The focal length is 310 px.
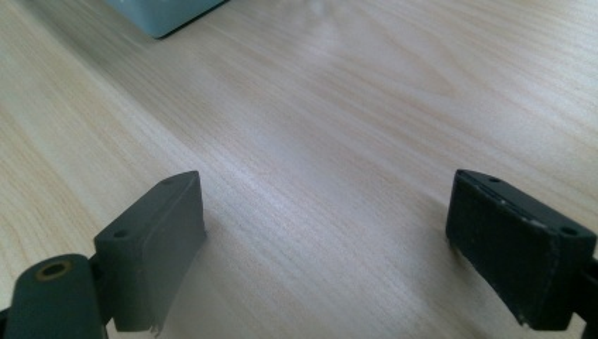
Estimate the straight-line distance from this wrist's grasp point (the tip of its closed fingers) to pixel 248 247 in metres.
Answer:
0.04

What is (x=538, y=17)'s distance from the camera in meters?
0.20

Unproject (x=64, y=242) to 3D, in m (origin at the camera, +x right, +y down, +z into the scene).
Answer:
(-0.105, 0.033, 0.136)

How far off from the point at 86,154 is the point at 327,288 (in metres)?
0.14

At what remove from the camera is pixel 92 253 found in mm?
130

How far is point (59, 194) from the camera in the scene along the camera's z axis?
5.82 inches

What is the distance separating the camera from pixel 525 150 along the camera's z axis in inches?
5.89

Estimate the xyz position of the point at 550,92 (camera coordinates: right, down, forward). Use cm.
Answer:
(13.8, -4.2, 16.7)

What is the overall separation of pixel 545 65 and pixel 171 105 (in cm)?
21.8

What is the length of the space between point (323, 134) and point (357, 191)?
0.124 ft

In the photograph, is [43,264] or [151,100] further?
[151,100]

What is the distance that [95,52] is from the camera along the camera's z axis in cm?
20.1

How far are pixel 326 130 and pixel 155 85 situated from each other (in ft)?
0.35

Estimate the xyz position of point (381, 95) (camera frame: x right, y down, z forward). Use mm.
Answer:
(46, -41, 171)

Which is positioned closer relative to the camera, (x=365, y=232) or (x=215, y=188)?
(x=365, y=232)

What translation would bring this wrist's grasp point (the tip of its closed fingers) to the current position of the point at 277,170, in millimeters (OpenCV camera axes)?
(-19, -6, 40)

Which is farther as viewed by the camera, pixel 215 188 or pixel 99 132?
pixel 99 132

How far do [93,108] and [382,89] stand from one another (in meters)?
0.17

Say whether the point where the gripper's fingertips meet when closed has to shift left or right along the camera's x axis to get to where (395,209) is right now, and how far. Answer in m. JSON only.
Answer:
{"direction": "right", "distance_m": 0.031}

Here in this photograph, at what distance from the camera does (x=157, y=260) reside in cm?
7.0

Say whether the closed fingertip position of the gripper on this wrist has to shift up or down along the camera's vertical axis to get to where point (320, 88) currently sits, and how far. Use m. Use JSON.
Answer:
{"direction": "up", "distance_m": 0.053}

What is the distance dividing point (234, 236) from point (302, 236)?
2.7 centimetres

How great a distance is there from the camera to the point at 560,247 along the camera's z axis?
0.206 feet

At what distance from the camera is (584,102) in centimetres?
16.2

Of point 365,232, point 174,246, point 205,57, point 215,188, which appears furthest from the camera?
point 205,57

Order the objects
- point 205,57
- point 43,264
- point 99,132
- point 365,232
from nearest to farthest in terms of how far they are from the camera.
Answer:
point 43,264, point 365,232, point 99,132, point 205,57

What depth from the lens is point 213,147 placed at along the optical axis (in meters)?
0.16
